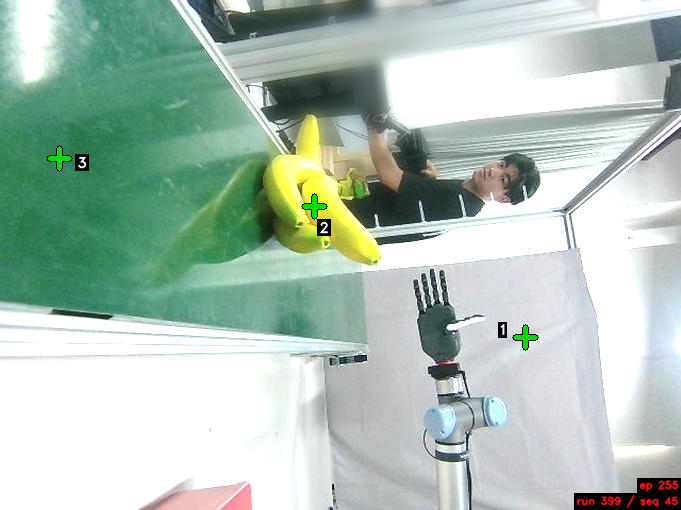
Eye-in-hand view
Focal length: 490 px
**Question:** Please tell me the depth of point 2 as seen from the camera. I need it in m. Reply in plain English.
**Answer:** 0.65 meters or so.

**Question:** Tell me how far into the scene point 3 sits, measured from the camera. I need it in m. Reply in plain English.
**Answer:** I'd say 0.23 meters.

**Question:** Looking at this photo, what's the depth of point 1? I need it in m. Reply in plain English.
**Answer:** About 1.68 meters.

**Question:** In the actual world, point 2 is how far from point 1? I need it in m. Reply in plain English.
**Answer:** 1.27 meters or so.

